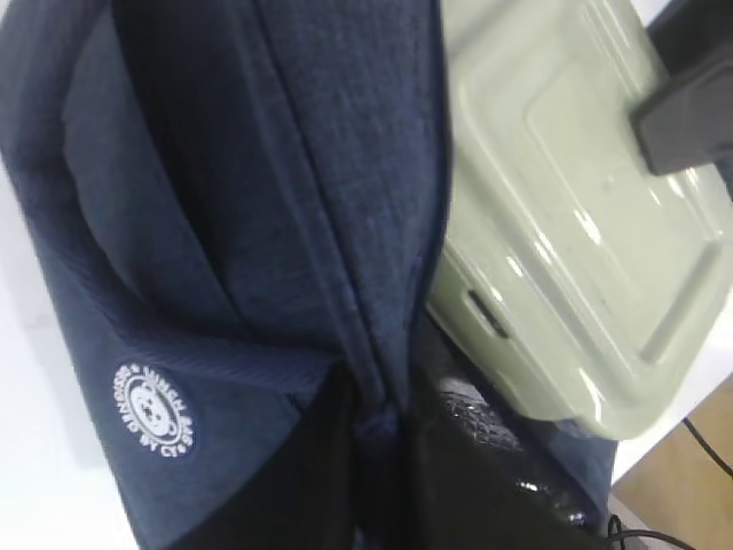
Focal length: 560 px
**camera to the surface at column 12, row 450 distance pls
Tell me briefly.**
I'd say 27 cm.

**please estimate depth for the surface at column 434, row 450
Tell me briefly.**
Depth: 8 cm.

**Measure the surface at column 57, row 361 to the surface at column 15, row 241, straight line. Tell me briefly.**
Looks like 6 cm.

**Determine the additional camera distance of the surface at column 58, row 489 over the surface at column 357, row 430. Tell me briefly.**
Looks like 18 cm.

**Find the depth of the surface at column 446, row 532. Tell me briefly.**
7 cm, roughly.

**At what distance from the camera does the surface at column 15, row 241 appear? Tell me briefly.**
It's about 28 cm away.

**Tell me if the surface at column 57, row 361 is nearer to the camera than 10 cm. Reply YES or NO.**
NO.

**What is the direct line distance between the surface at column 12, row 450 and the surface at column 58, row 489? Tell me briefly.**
About 3 cm.

